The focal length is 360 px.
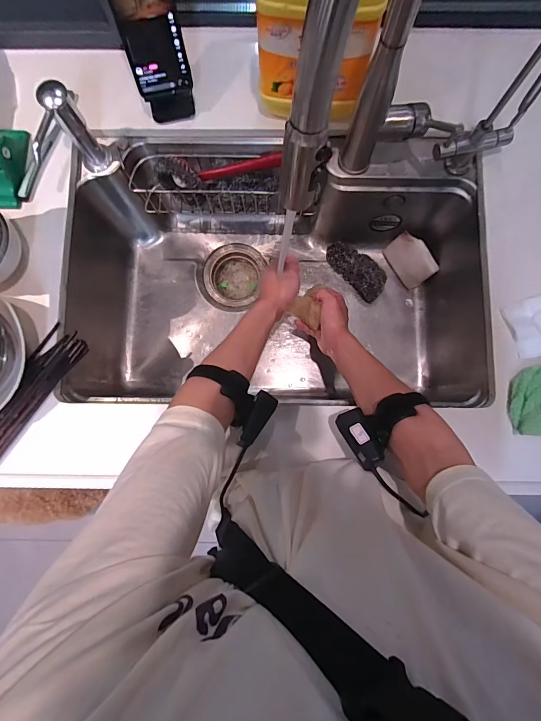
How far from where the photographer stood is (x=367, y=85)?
424 mm

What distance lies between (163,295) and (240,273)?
7.16 inches

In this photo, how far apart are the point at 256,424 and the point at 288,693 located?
0.934ft

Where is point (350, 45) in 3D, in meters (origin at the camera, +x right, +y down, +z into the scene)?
(0.096, -0.378, 0.428)

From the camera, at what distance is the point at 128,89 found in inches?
22.11

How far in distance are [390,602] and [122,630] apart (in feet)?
0.535

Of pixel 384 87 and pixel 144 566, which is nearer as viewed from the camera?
pixel 144 566

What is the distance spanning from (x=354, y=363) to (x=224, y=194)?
373 millimetres

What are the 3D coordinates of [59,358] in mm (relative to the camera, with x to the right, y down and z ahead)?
(-299, -3, 506)

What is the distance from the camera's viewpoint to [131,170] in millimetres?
584

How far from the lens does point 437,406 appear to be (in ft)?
1.812

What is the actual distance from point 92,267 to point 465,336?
2.130 feet

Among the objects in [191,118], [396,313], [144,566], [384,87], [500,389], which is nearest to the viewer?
[144,566]

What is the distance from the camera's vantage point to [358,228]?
2.335 ft

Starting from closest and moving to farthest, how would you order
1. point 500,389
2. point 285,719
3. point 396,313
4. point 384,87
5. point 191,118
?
point 285,719
point 384,87
point 500,389
point 191,118
point 396,313

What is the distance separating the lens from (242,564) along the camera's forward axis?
32.2cm

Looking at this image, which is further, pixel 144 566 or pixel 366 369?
pixel 366 369

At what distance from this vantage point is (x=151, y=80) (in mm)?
497

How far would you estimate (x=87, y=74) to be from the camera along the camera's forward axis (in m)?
0.577

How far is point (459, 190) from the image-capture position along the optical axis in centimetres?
56.5

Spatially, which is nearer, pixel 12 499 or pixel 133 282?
pixel 133 282

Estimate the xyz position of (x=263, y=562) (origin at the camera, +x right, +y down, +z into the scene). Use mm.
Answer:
(-6, 177, 311)

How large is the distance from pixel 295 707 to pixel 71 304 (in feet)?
1.880
